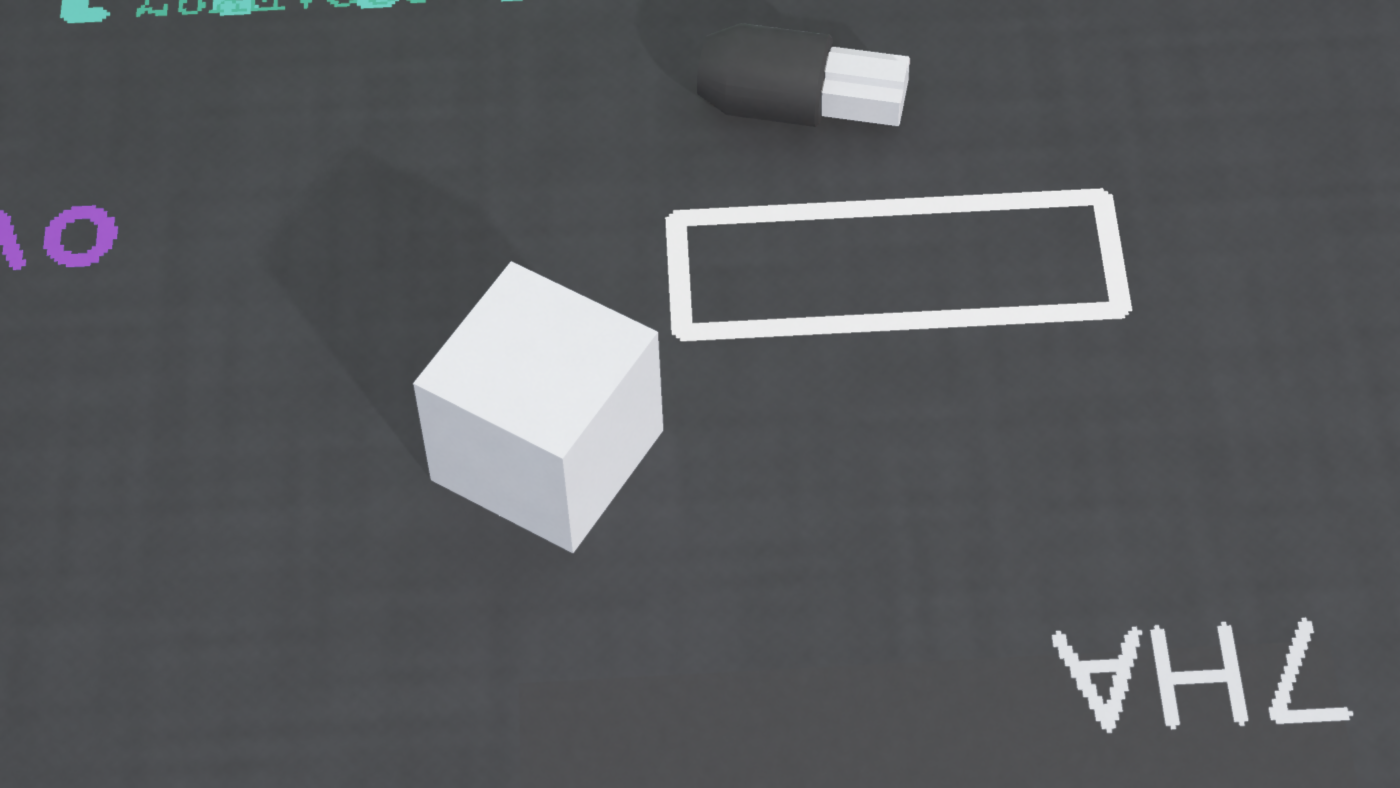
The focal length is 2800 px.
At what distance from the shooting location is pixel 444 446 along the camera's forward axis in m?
0.474

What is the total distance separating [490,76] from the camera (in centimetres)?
53.9

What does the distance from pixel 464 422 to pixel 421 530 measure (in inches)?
1.08

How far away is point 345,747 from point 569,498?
5.5 cm

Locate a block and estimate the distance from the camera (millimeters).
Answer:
(541, 405), 459 millimeters

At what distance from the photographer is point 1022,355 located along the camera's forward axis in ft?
1.638

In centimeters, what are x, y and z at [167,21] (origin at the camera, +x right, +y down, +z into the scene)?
(-10.4, -7.3, 54.9)

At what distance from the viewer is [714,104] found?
52.8 centimetres

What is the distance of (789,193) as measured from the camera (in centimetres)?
52.1

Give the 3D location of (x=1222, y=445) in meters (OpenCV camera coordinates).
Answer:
(0.091, 0.009, 0.488)

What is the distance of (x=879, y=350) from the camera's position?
19.71 inches

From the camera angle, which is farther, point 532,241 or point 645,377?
point 532,241

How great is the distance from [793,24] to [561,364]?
0.113 meters

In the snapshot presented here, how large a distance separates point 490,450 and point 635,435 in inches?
1.10

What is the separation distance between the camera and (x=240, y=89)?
53.9cm

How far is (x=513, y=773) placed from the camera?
454 millimetres

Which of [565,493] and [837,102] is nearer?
[565,493]
